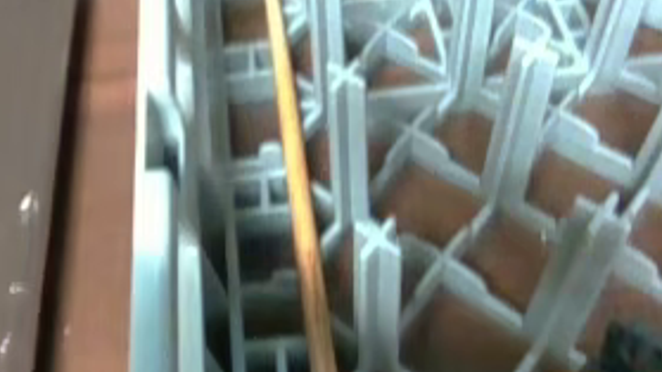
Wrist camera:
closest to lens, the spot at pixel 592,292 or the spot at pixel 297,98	spot at pixel 592,292
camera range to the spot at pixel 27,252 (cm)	30
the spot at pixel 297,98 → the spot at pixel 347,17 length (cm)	6
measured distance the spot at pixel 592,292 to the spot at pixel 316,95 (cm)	13
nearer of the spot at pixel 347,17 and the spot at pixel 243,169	spot at pixel 243,169
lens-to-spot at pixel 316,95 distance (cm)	31
